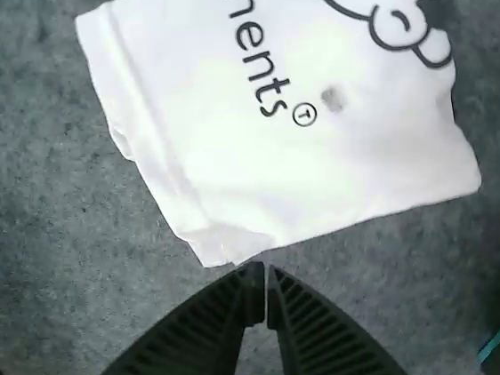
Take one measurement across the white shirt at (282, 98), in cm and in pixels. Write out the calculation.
Actual size ~ 18.4 cm
Edges: (118, 149), (450, 47)
Size in pixels = sqrt((450 - 118)**2 + (149 - 47)**2) = 347 px
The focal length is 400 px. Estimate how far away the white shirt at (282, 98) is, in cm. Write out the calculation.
Distance = focal length * actual size / size in pixels = 400 * 18.4 / 347 = 21.2 cm
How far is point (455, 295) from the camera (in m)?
0.257
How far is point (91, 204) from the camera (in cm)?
23.8
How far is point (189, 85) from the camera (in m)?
0.209
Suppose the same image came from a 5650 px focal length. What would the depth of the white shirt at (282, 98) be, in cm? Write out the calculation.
Distance = focal length * actual size / size in pixels = 5650 * 18.4 / 347 = 299.6 cm
